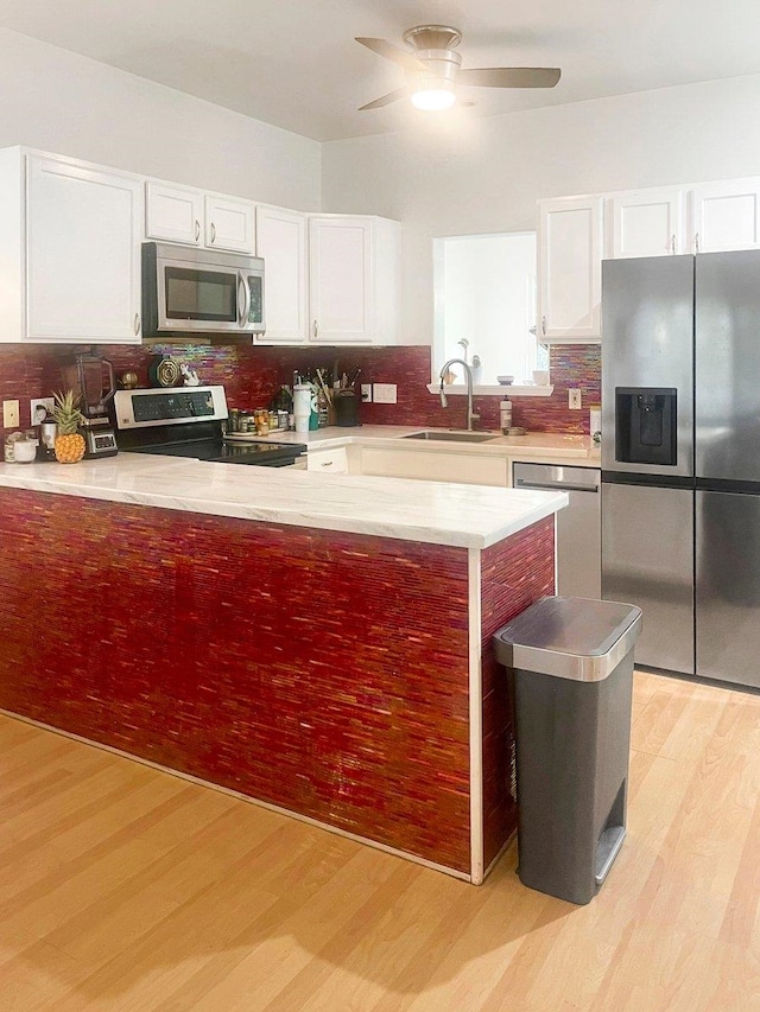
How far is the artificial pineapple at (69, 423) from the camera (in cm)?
346.1
